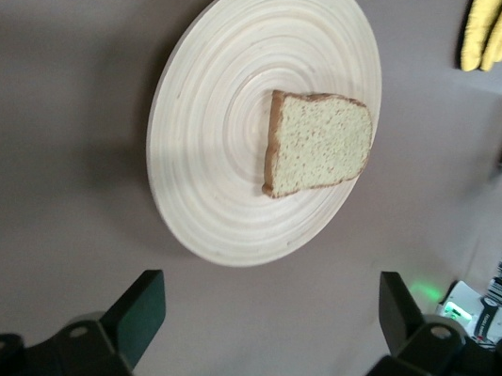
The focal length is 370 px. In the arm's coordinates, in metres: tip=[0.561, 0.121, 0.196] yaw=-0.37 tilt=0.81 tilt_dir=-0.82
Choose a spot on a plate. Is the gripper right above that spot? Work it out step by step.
Plate: at (286, 31)
Going straight down, the gripper lands at: (113, 163)
Error right in the picture ≈ 0.173 m
Error up in the picture ≈ 0.093 m
Picture right, in the arm's axes = (cos(yaw), sin(yaw)) = (cos(-0.37), sin(-0.37)) = (0.932, -0.362)
Picture up, in the arm's axes = (-sin(yaw), cos(yaw)) = (0.362, 0.932)
Move = error right · picture right + error up · picture up = 0.173 · (0.932, -0.362) + 0.093 · (0.362, 0.932) = (0.195, 0.024) m
New position = tip + move = (0.561, 0.121) + (0.195, 0.024) = (0.756, 0.145) m
Distance to move = √(0.195² + 0.024²) = 0.196 m
Lined up (within 0.02 m)? 0.196 ≥ 0.02, so no
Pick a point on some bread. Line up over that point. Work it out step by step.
Bread: at (320, 133)
Going straight down, the gripper lands at: (113, 163)
Error right in the picture ≈ 0.212 m
Error up in the picture ≈ -0.020 m, ignoring height (the point only appears above the landing spot because of the viewpoint)
Picture right, in the arm's axes = (cos(yaw), sin(yaw)) = (cos(-0.37), sin(-0.37)) = (0.932, -0.362)
Picture up, in the arm's axes = (-sin(yaw), cos(yaw)) = (0.362, 0.932)
Move = error right · picture right + error up · picture up = 0.212 · (0.932, -0.362) + (-0.020) · (0.362, 0.932) = (0.190, -0.095) m
New position = tip + move = (0.561, 0.121) + (0.190, -0.095) = (0.751, 0.026) m
Distance to move = √(0.190² + (-0.095)²) = 0.212 m
Lined up before the move (within 0.02 m)? 0.212 ≥ 0.02, so no
